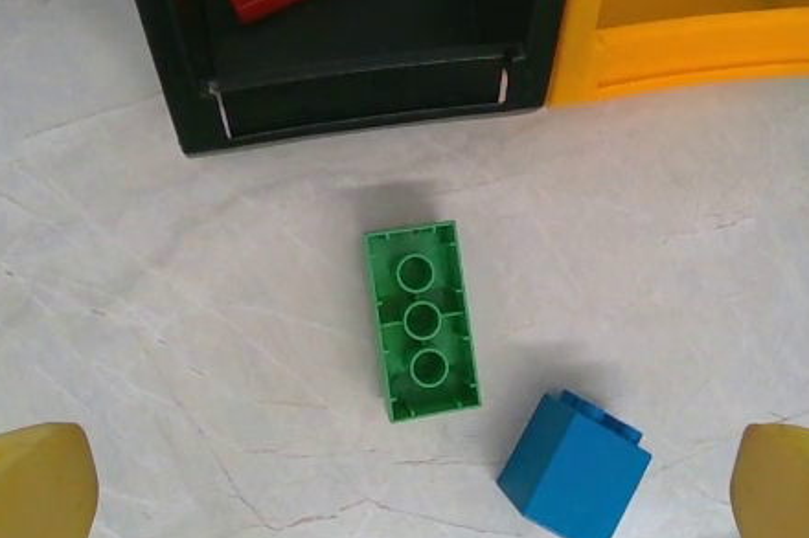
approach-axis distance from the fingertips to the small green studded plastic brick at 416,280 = 142 millimeters.
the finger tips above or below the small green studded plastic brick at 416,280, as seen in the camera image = Below.
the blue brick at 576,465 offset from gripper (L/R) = Right by 55 millimeters.
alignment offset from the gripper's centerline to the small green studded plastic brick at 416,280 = Right by 2 millimeters, down by 64 millimeters.
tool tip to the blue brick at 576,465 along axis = 106 millimeters.
